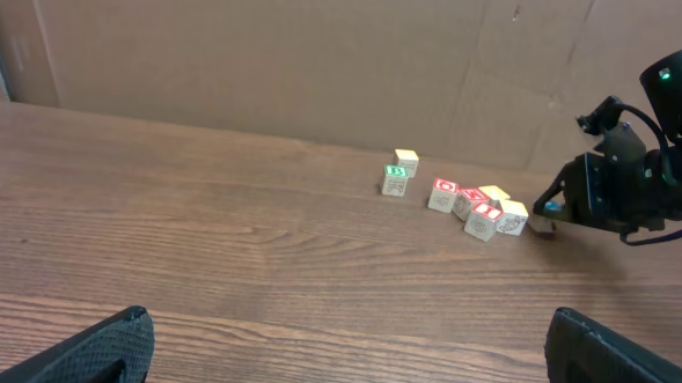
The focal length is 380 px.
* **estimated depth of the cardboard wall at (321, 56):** 22.1 inches
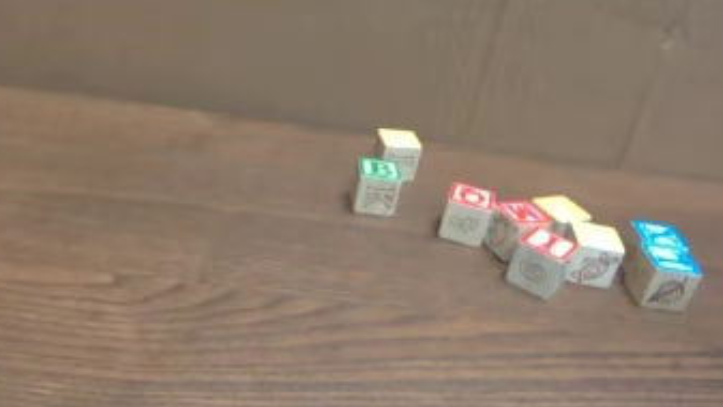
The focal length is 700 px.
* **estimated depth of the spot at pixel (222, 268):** 16.1 inches
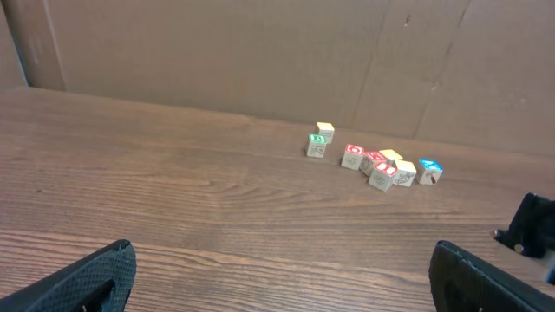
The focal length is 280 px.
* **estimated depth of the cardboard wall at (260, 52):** 22.0 inches
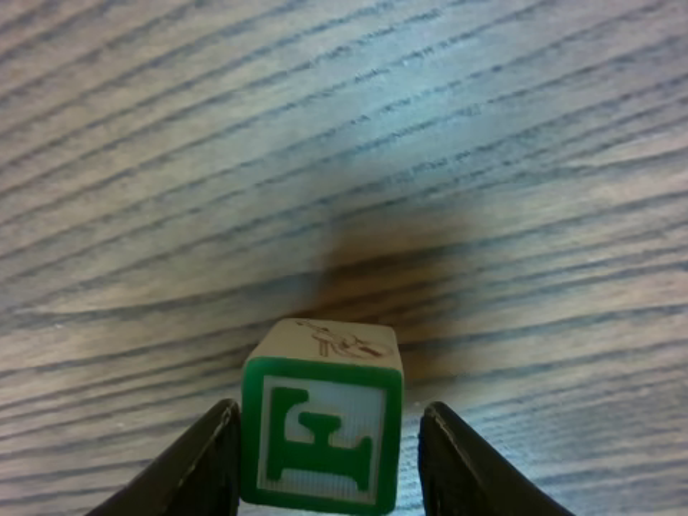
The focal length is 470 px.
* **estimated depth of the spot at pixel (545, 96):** 4.2 inches
